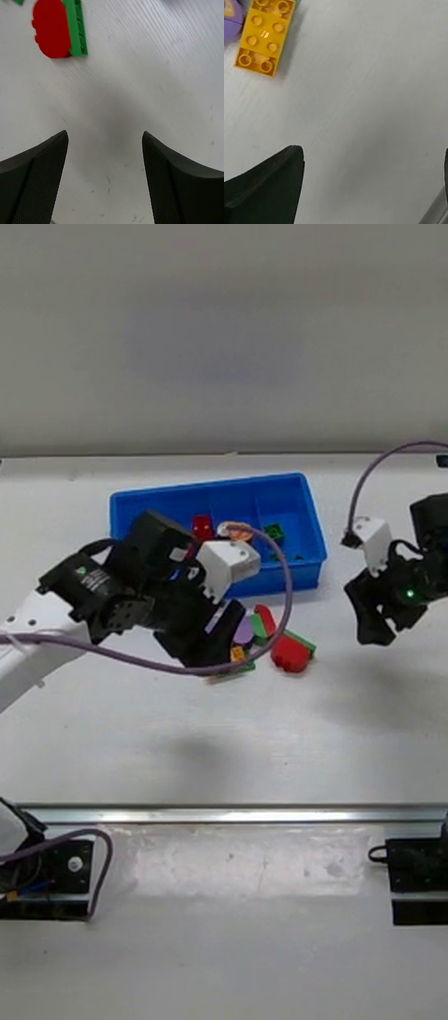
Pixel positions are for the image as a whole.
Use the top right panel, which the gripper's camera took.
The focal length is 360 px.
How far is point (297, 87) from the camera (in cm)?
31.8
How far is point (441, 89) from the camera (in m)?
0.348
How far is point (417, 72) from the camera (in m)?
0.340
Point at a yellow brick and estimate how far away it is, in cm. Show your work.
Position in the image: (264, 32)
Opposite edges: (244, 26), (285, 38)
Apparent span = √((285 - 244)² + (38 - 26)²) = 43 px
Physical span ≈ 3.2 cm
Distance = focal length · physical span / apparent span = 360 · 3.2 / 43 = 26.8 cm
